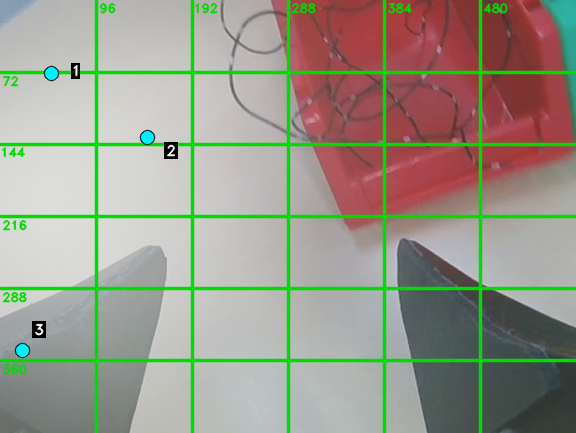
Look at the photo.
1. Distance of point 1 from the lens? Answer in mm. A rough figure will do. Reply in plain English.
The camera is separated from point 1 by 426mm.
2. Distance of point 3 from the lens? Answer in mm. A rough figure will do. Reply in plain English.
The depth at point 3 is 74mm.
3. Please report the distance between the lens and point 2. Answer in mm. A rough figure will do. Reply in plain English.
Point 2 has a depth from the camera of 365mm.
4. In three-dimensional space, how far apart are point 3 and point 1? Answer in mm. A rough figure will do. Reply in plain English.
A straight line from point 3 to point 1 would be 417mm long.
